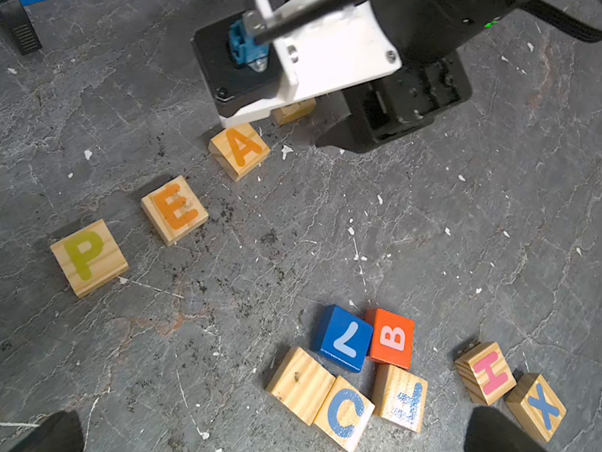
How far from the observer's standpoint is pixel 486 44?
1.344 ft

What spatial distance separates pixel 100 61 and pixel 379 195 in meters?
0.22

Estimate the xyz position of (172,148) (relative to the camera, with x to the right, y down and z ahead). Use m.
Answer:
(-0.087, -0.048, 0.262)

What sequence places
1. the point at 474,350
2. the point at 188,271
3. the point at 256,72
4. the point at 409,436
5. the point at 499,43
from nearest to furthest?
the point at 256,72
the point at 188,271
the point at 409,436
the point at 474,350
the point at 499,43

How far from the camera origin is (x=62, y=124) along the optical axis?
0.786ft

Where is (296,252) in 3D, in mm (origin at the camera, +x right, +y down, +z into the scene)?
(-4, 16, 274)

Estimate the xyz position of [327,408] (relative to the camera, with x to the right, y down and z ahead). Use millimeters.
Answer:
(14, 99, 239)

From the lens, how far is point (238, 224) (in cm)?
26.5

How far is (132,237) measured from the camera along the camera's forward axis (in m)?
0.24

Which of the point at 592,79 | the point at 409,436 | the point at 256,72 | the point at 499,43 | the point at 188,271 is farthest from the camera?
the point at 592,79

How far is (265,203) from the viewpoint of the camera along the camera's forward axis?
27.6 cm

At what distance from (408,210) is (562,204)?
0.552ft

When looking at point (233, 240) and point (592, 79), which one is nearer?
point (233, 240)

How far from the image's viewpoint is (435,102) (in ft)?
0.69

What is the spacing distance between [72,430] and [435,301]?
261 millimetres

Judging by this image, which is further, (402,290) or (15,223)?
(402,290)

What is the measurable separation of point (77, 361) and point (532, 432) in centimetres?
29.9

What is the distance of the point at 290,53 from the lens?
0.564 feet

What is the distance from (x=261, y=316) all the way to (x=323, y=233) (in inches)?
2.78

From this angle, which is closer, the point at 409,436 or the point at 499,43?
the point at 409,436

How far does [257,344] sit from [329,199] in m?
0.11

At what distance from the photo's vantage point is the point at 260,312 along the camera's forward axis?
255 mm

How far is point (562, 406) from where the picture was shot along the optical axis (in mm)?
302
